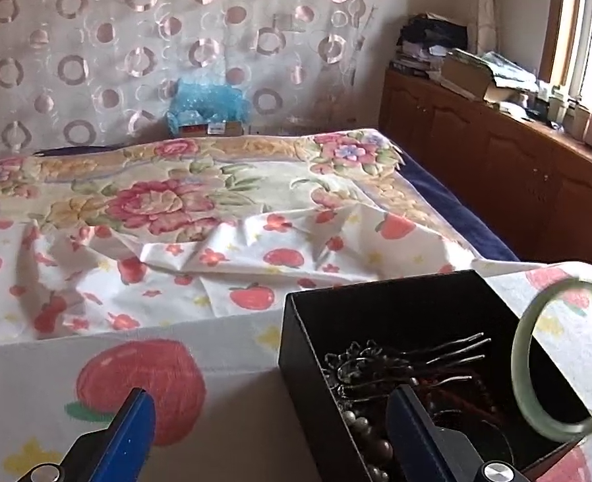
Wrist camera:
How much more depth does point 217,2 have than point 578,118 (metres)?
About 0.30 m
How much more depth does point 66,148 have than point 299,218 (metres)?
About 0.26 m
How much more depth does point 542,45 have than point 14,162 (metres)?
About 0.49 m
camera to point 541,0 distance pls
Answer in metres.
About 1.45 m
